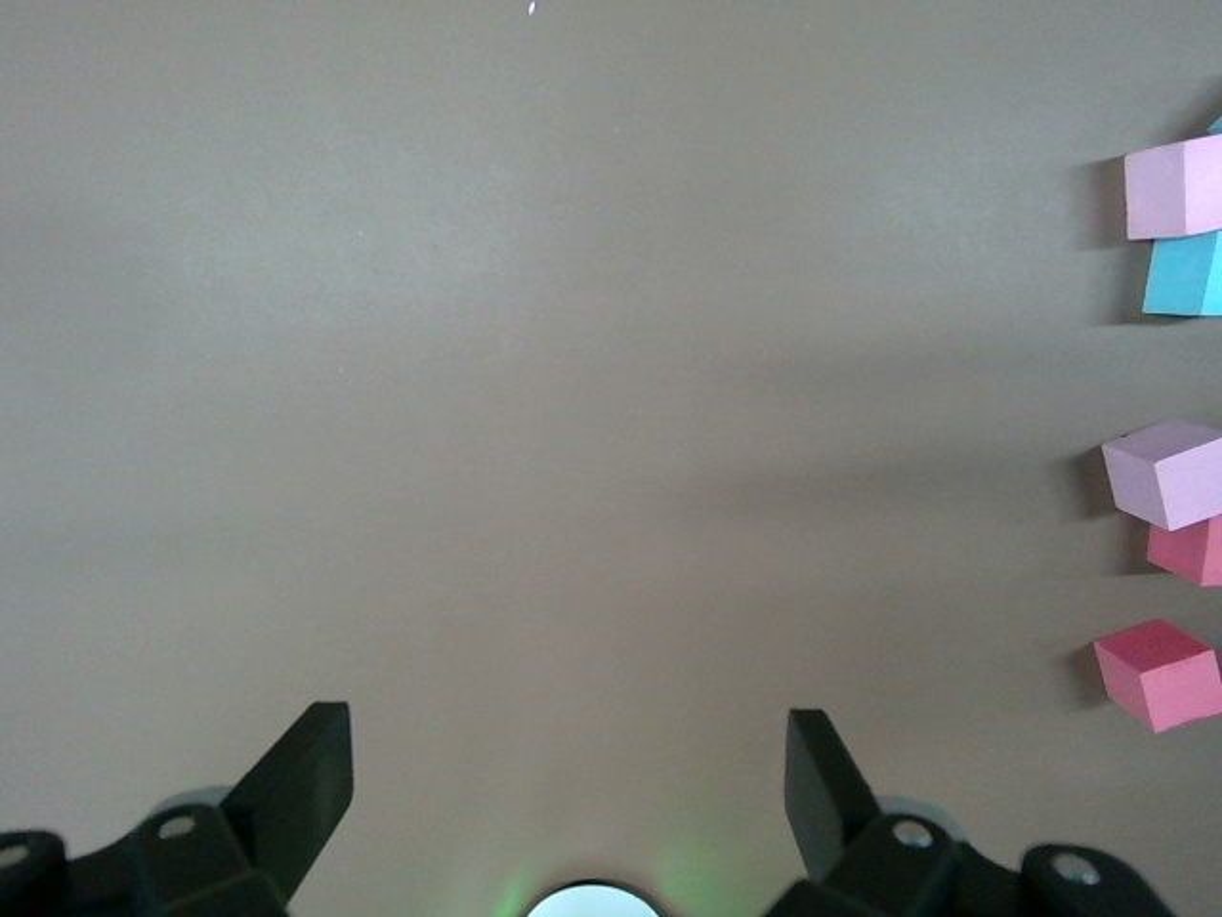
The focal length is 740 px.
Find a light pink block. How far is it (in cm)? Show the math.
Location: (1173, 182)
Edge pixels: (1173, 144), (1173, 235)
Apparent size = 235 - 144 = 91 px
Physical size ~ 6.2 cm
Depth = focal length * physical size / apparent size = 740 * 6.2 / 91 = 50.4 cm
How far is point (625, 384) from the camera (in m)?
0.597
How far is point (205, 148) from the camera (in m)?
0.554
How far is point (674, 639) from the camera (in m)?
0.648
